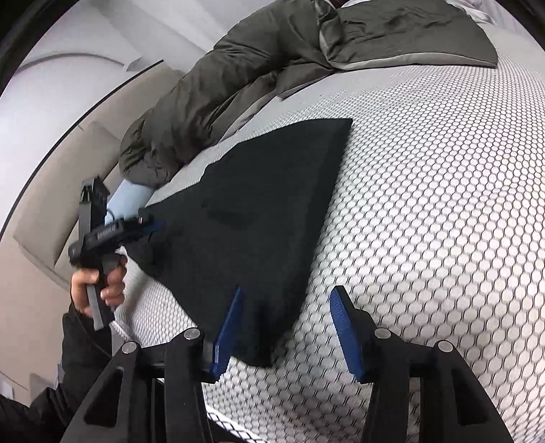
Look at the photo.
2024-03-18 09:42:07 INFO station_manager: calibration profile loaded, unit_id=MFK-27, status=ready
Operator: What's the depth to the point at x=136, y=145?
Robot: around 78 cm
Operator: Which is nearer to us in this shot, the point at x=256, y=390 or the point at x=331, y=138?
Robot: the point at x=256, y=390
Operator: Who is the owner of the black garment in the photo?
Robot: The photo cannot show that.
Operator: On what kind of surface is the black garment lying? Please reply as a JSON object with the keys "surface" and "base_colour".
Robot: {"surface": "bed with a patterned sheet", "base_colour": "white"}
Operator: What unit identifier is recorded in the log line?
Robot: MFK-27
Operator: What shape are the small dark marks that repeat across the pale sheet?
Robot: Diamond-shaped.
Operator: Say the depth of the point at x=199, y=103.
Robot: around 70 cm
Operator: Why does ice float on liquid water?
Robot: Ice floats because it is less dense than liquid water.
Operator: Tell me the distance from the viewpoint to the bed near x=456, y=205.
Robot: around 13 cm
